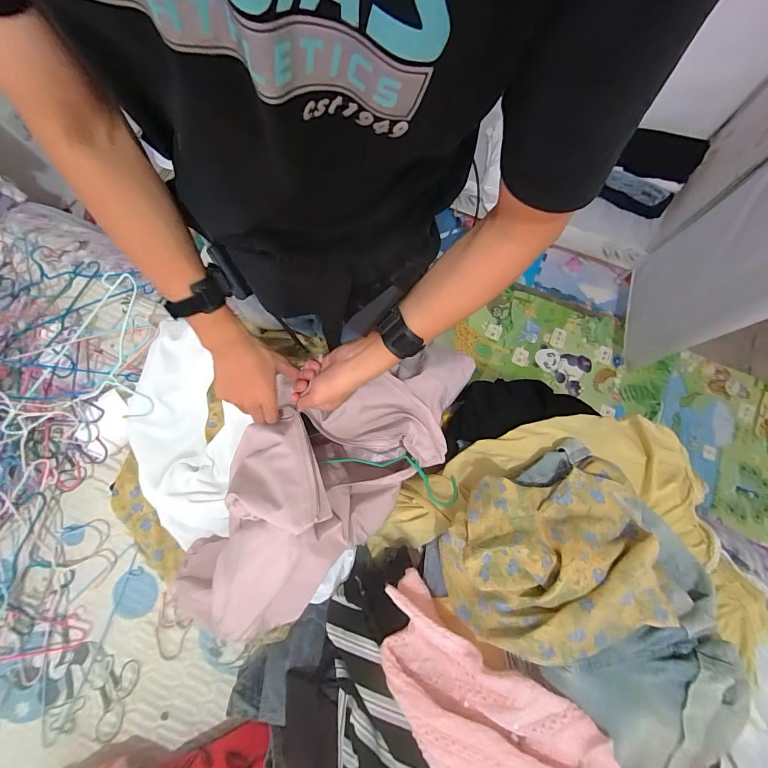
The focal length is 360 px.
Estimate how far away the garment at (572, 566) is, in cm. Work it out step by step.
Opposite edges: (437, 538), (674, 538)
Real span ~ 31.3 cm
Span in pixels = 674 - 437 = 237 px
Depth = focal length * real span / span in pixels = 360 * 31.3 / 237 = 47.5 cm
